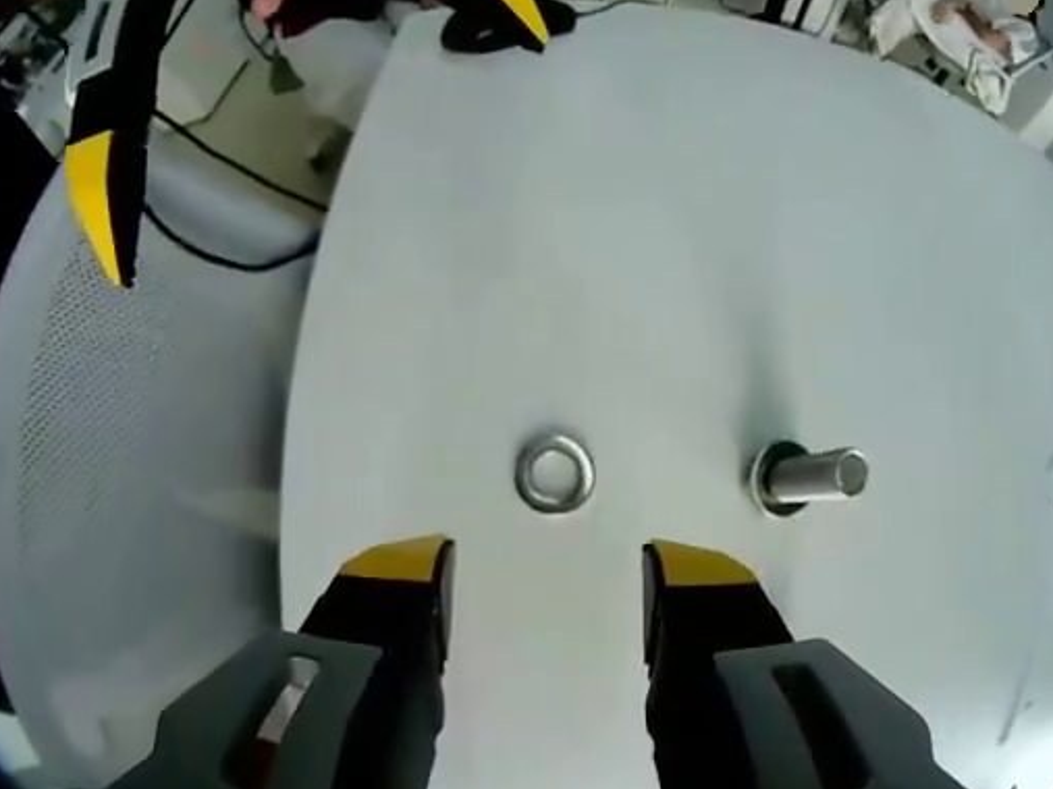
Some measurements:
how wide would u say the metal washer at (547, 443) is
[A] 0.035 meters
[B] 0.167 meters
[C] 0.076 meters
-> A
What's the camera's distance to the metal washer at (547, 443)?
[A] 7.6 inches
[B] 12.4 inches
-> A
